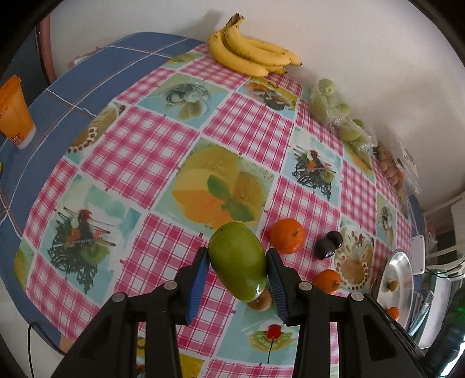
[request] need width of the green mango at pixel 236,253
[reply] approximately 32mm
